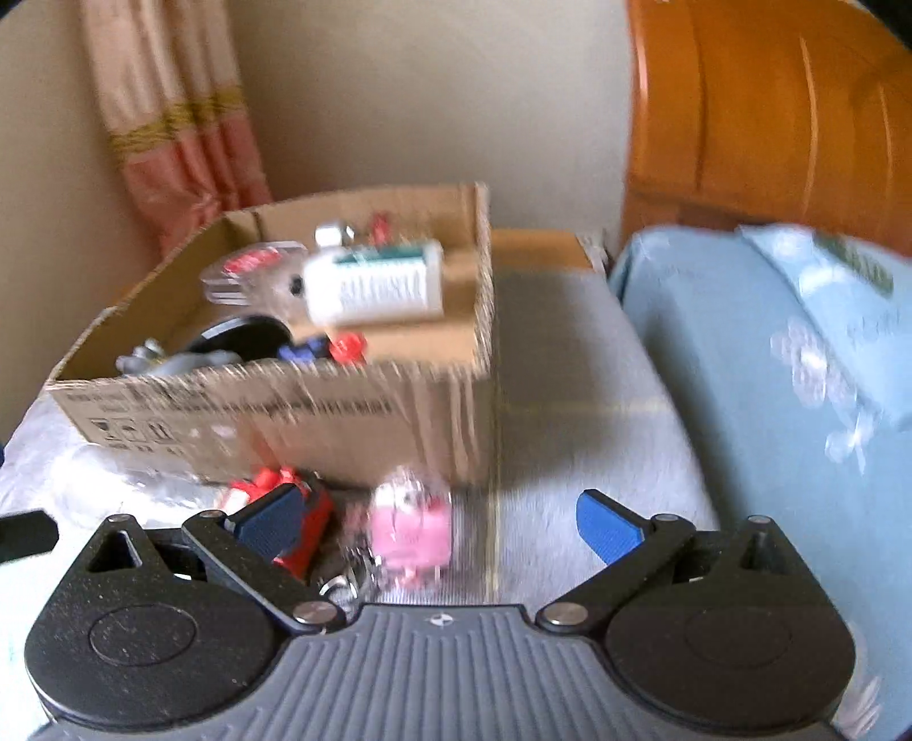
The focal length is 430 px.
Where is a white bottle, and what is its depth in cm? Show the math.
Position in the image: (362, 284)
Opposite edges: (371, 247), (377, 322)
Apparent span = √((377 - 371)² + (322 - 247)²) = 75 px
Real span ≈ 4.5 cm
Depth = focal length · real span / apparent span = 430 · 4.5 / 75 = 25.8 cm
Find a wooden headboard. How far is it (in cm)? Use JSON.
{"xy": [711, 137], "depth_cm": 49.4}
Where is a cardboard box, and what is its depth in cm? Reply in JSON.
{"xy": [419, 404], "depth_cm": 15.2}
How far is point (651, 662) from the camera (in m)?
0.042
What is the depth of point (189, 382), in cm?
15.2
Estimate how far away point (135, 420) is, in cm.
17.2
